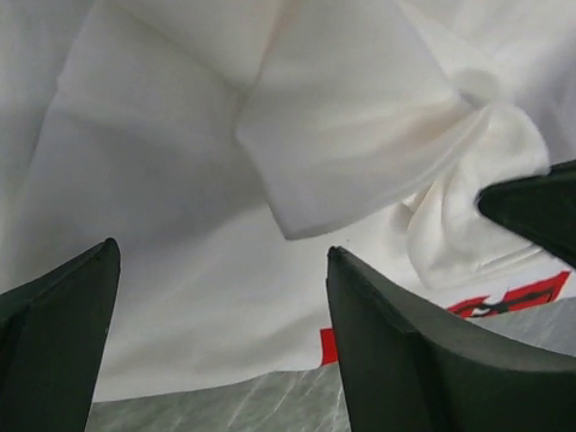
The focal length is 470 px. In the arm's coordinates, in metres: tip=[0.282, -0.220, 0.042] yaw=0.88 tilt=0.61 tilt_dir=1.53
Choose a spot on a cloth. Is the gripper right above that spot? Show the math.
Cloth: pixel (291, 83)
Going straight down, the gripper lands at: (184, 210)
Error right in the image ≈ 0.036 m
Error up in the image ≈ 0.046 m
Image right, in the arm's axes = (cos(yaw), sin(yaw)) = (cos(0.88), sin(0.88)) = (0.637, 0.771)
Image up, in the arm's axes = (-sin(yaw), cos(yaw)) = (-0.771, 0.637)
Move = error right · image right + error up · image up = 0.036 · (0.637, 0.771) + 0.046 · (-0.771, 0.637) = (-0.013, 0.057) m
Target = tip + move = (0.282, -0.220) + (-0.013, 0.057) = (0.269, -0.163) m
Length of the move = √((-0.013)² + 0.057²) = 0.058 m
Lined up (within 0.02 m)? 0.058 ≥ 0.02, so no
